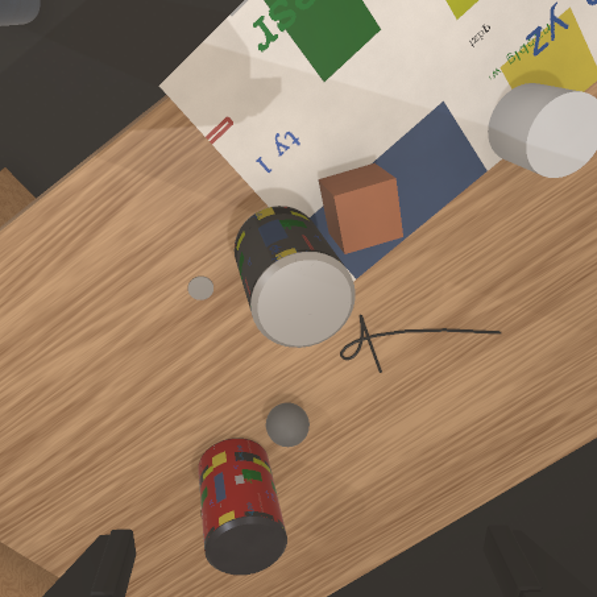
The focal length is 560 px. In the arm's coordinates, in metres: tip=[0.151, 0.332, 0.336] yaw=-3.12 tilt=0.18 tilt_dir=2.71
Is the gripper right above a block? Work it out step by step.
Block: at (361, 207)
Spot straight below the gripper: (210, 185)
Offset right in the picture ≈ 0.110 m
Offset up in the picture ≈ -0.009 m
Picture right, in the arm's axes = (cos(yaw), sin(yaw)) = (cos(-3.12), sin(-3.12)) = (-1.000, -0.022)
Picture up, in the arm's axes = (-sin(yaw), cos(yaw)) = (0.022, -1.000)
Move = offset right × picture right + offset up × picture up = 0.110 × (-1.000, -0.022) + (-0.009) × (0.022, -1.000) = (-0.110, 0.007) m
Goal = tip + move = (0.151, 0.332) + (-0.110, 0.007) = (0.041, 0.339) m
Distance to move = √((-0.110)² + 0.007²) = 0.110 m
Lined up (within 0.02 m)? 0.110 ≥ 0.02, so no
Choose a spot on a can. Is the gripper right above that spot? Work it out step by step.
Can: at (293, 278)
Spot straight below the gripper: (210, 185)
Offset right in the picture ≈ 0.044 m
Offset up in the picture ≈ -0.035 m
Picture right, in the arm's axes = (cos(yaw), sin(yaw)) = (cos(-3.12), sin(-3.12)) = (-1.000, -0.022)
Picture up, in the arm's axes = (-sin(yaw), cos(yaw)) = (0.022, -1.000)
Move = offset right × picture right + offset up × picture up = 0.044 × (-1.000, -0.022) + (-0.035) × (0.022, -1.000) = (-0.045, 0.034) m
Goal = tip + move = (0.151, 0.332) + (-0.045, 0.034) = (0.106, 0.366) m
Distance to move = √((-0.045)² + 0.034²) = 0.056 m
Lined up (within 0.02 m)? 0.056 ≥ 0.02, so no
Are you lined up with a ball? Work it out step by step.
Ball: at (287, 425)
Spot straight below the gripper: (210, 185)
Offset right in the picture ≈ 0.057 m
Offset up in the picture ≈ -0.220 m
Picture right, in the arm's axes = (cos(yaw), sin(yaw)) = (cos(-3.12), sin(-3.12)) = (-1.000, -0.022)
Picture up, in the arm's axes = (-sin(yaw), cos(yaw)) = (0.022, -1.000)
Move = offset right × picture right + offset up × picture up = 0.057 × (-1.000, -0.022) + (-0.220) × (0.022, -1.000) = (-0.062, 0.219) m
Goal = tip + move = (0.151, 0.332) + (-0.062, 0.219) = (0.089, 0.551) m
Distance to move = √((-0.062)² + 0.219²) = 0.228 m
Lined up (within 0.02 m)? 0.228 ≥ 0.02, so no
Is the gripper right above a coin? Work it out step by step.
Coin: at (200, 287)
Spot straight below the gripper: (210, 185)
Offset right in the picture ≈ -0.014 m
Offset up in the picture ≈ -0.088 m
Picture right, in the arm's axes = (cos(yaw), sin(yaw)) = (cos(-3.12), sin(-3.12)) = (-1.000, -0.022)
Picture up, in the arm's axes = (-sin(yaw), cos(yaw)) = (0.022, -1.000)
Move = offset right × picture right + offset up × picture up = -0.014 × (-1.000, -0.022) + (-0.088) × (0.022, -1.000) = (0.012, 0.088) m
Goal = tip + move = (0.151, 0.332) + (0.012, 0.088) = (0.163, 0.420) m
Distance to move = √(0.012² + 0.088²) = 0.089 m
Lined up (within 0.02 m)? 0.089 ≥ 0.02, so no
